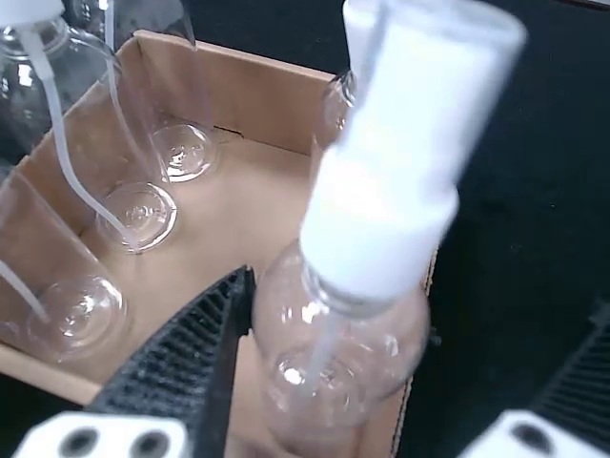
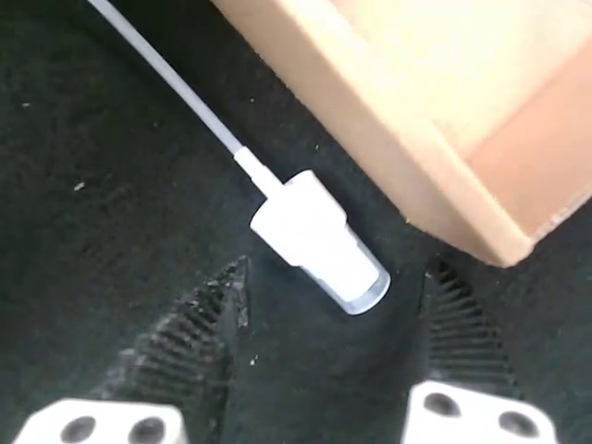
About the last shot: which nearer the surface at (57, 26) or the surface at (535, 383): surface at (57, 26)
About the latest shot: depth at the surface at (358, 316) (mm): 146
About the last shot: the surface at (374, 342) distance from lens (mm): 148
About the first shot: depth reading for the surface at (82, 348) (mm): 183
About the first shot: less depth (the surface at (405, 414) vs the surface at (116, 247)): surface at (405, 414)
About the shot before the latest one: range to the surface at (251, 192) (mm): 227
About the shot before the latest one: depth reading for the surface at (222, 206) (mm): 223
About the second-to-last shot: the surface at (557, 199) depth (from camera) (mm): 227
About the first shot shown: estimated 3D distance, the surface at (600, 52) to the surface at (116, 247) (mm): 327
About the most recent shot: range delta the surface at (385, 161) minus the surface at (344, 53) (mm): 28
